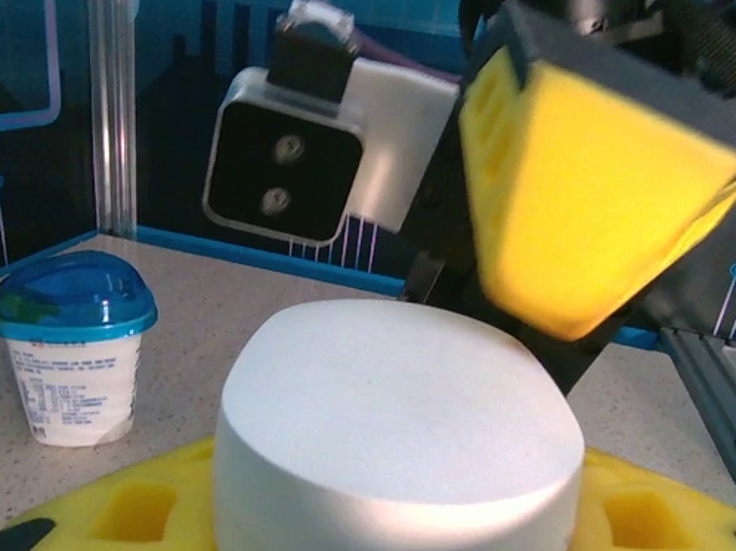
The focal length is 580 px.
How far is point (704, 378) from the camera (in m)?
0.581
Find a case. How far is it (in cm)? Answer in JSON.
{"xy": [399, 440], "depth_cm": 5.3}
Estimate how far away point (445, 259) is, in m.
0.166
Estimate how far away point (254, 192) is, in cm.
16.7
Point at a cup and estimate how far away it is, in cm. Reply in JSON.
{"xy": [70, 344], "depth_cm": 34.5}
